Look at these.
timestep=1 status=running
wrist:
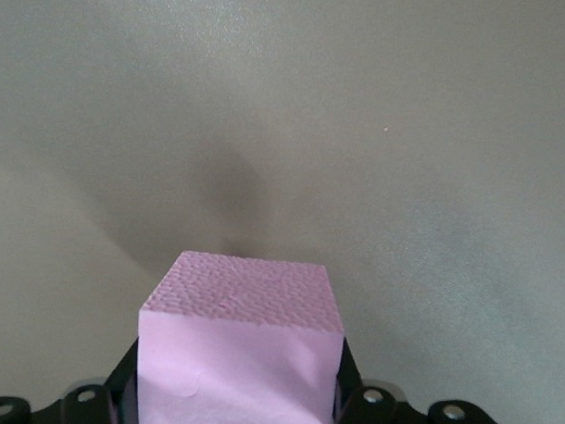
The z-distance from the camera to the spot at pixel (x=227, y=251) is 0.24 meters.
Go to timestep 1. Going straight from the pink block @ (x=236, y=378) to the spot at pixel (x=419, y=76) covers 0.17 meters.
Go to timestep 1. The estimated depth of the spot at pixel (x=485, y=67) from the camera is 0.21 meters.
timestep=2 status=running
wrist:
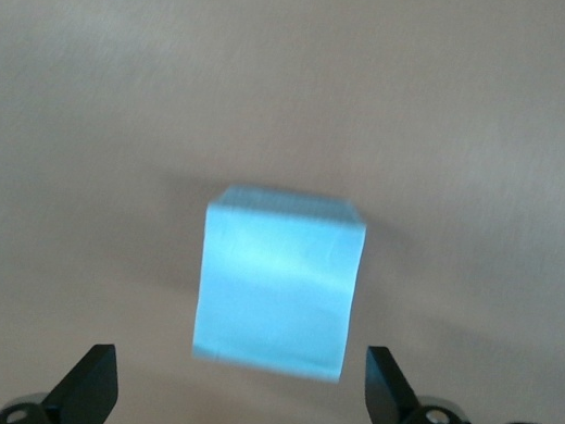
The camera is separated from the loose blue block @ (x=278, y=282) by 0.16 meters.
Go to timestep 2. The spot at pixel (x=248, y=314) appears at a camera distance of 0.16 meters.
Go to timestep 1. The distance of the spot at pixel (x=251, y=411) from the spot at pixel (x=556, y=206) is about 0.20 meters.
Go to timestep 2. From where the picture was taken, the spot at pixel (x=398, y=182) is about 0.21 meters away.
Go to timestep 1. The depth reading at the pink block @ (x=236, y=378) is 0.12 meters.
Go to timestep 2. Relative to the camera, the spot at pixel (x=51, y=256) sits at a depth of 0.22 meters.
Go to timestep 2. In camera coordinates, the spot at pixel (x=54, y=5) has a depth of 0.20 meters.
